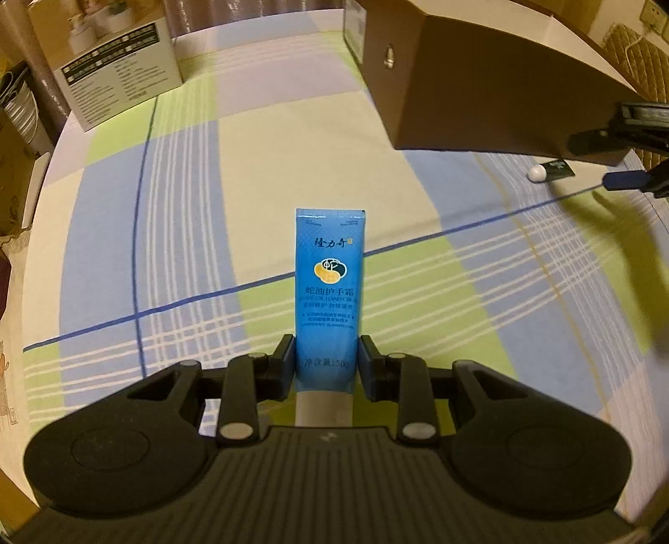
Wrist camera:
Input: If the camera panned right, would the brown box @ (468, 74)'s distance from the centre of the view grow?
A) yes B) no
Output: B
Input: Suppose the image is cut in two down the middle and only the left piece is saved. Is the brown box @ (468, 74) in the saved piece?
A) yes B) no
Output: B
